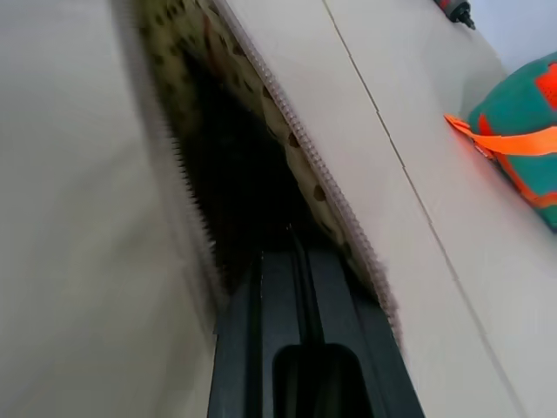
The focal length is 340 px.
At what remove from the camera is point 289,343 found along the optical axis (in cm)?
5.7

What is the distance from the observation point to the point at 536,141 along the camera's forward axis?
0.296 meters

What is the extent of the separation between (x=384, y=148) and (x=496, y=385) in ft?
0.598

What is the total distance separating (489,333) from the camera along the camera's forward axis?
0.235 metres

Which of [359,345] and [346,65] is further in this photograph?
[346,65]

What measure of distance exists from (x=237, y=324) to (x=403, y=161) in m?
0.259

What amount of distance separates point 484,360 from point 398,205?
0.381 ft

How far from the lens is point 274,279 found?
0.217 ft

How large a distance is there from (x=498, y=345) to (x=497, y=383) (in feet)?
0.085

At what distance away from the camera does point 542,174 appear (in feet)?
1.033

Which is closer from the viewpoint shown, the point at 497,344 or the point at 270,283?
the point at 270,283

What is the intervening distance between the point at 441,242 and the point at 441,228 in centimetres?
1.4

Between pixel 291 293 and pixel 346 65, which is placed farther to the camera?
pixel 346 65

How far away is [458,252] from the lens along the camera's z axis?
25.9 cm

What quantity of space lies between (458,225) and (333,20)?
233 mm

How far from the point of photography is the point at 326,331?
60mm

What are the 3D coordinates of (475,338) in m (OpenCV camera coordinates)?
(0.134, 0.086, 0.226)

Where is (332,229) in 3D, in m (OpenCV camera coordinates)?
(0.013, 0.005, 0.077)

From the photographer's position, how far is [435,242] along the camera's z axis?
252 mm

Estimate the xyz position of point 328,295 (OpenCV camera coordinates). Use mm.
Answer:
(10, 16, 65)

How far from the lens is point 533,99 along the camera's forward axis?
30.3 centimetres
